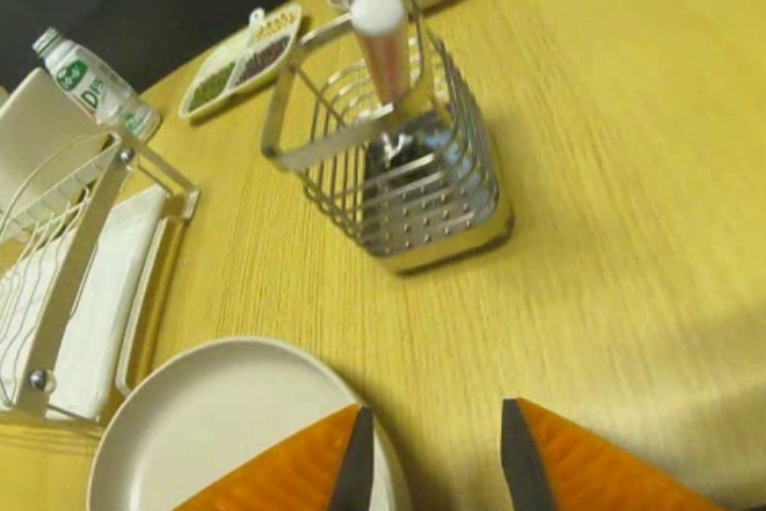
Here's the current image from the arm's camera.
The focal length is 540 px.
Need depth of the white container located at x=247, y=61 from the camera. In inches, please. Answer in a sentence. It's roughly 21.5 inches from the lens.
